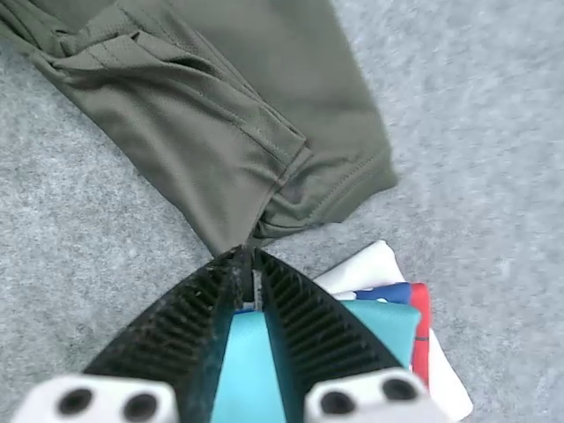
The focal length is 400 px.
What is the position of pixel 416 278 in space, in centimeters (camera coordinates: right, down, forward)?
(9.9, 5.1, 28.4)

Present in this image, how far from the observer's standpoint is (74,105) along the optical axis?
0.206 m

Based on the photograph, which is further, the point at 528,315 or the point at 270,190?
the point at 528,315

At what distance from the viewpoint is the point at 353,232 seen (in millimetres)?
262

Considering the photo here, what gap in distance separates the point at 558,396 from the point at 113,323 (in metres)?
0.384

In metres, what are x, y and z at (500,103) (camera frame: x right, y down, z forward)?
(0.142, -0.065, 0.255)

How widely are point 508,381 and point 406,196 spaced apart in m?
0.203

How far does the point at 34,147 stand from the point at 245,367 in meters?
0.158

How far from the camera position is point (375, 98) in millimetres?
236

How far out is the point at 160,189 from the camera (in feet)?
0.735

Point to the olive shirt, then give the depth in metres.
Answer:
(221, 115), 0.205 metres

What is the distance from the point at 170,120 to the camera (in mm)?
201

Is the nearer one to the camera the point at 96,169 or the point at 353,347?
the point at 353,347

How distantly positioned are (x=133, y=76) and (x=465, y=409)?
0.312m

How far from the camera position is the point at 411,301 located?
25.2 cm

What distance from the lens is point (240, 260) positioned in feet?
0.429

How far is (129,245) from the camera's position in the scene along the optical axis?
9.18 inches

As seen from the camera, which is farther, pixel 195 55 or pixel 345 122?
pixel 345 122
